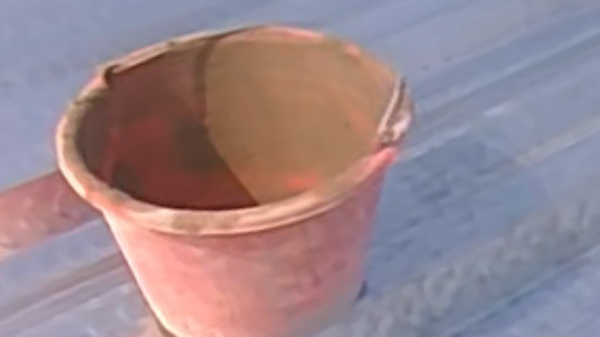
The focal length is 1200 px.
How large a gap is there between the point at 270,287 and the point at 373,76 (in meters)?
0.184

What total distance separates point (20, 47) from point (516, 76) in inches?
20.65

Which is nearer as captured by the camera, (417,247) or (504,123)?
(417,247)

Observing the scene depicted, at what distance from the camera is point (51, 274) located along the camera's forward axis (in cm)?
102.1

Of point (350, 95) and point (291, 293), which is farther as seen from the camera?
point (350, 95)

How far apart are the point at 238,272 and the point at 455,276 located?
211 millimetres

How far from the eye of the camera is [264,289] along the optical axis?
2.622 feet

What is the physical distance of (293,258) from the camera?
2.564 feet

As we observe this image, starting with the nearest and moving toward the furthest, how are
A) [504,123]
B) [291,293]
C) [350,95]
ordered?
1. [291,293]
2. [350,95]
3. [504,123]

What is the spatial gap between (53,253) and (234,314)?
0.916ft

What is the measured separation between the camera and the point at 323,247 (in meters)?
0.795

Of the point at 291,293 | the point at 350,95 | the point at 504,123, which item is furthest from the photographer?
the point at 504,123

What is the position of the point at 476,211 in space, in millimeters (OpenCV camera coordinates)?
(145, 35, 976)

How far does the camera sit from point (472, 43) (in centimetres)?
126.0

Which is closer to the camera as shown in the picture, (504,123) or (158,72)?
(158,72)

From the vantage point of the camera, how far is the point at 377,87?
881 millimetres

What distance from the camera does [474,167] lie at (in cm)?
101.6

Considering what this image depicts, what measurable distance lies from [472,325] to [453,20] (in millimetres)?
444

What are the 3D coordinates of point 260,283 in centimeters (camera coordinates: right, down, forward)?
(-2.6, 7.5, 79.5)

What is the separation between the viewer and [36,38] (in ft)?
4.247

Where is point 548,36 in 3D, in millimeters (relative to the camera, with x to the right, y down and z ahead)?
(268, -142, 1280)

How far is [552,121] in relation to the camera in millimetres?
1072

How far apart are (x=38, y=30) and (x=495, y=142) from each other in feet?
1.729
